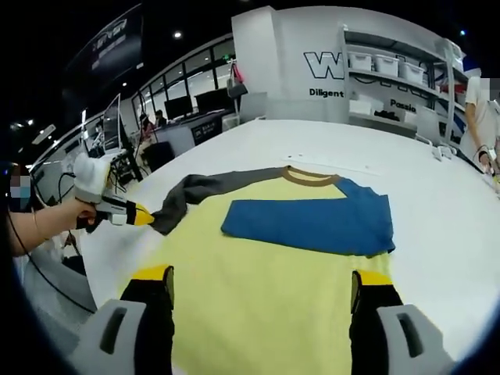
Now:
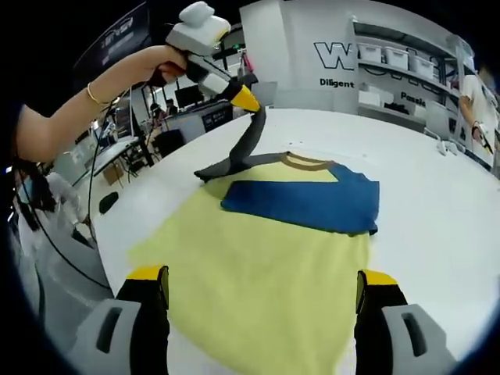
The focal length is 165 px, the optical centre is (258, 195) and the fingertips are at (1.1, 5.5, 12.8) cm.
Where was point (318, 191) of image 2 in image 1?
[326, 209]
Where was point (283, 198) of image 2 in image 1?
[290, 219]
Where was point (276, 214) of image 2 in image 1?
[284, 238]
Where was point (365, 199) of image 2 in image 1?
[377, 216]
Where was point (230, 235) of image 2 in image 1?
[234, 265]
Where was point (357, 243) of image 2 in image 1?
[376, 265]
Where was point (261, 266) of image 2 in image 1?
[272, 300]
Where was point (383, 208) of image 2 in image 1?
[395, 224]
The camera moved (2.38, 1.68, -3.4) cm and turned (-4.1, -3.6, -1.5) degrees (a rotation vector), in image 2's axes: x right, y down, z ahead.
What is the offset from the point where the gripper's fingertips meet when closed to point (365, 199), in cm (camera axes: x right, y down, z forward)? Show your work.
Same point in image 1: (377, 216)
Lens distortion: too large to triangulate
Depth ≈ 25.2 cm
Right of the camera ≈ 19.1 cm
Down from the camera ≈ 0.7 cm
Offset = (right, down, depth) - fingertips = (19.1, 0.7, 25.2) - (1.1, 5.5, 12.8) = (18.0, -4.8, 12.4) cm
Between the fingers? no
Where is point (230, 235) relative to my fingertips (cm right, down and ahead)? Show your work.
Same point in image 1: (234, 265)
Lens distortion: too large to triangulate
Depth ≈ 25.2 cm
Right of the camera ≈ -4.5 cm
Down from the camera ≈ 6.3 cm
Offset = (right, down, depth) - fingertips = (-4.5, 6.3, 25.2) - (1.1, 5.5, 12.8) = (-5.6, 0.8, 12.4) cm
Between the fingers? no
